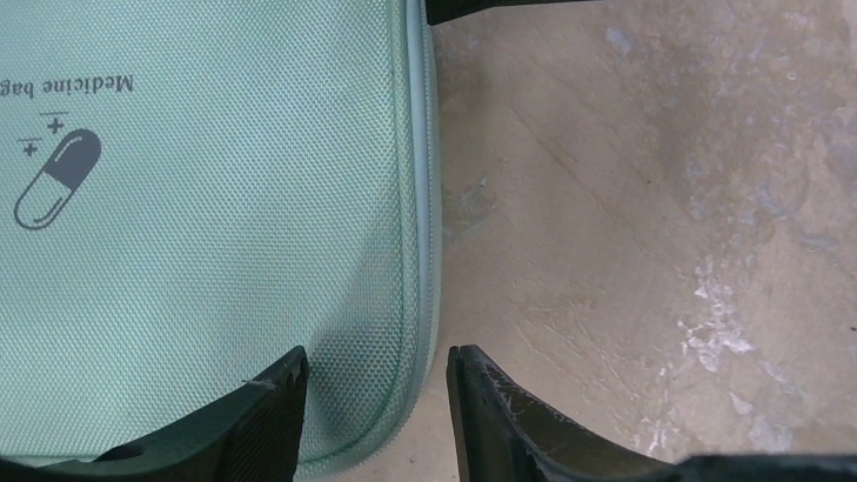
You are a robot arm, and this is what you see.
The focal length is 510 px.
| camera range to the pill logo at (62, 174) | 17.8 cm |
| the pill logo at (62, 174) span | 4.2 cm |
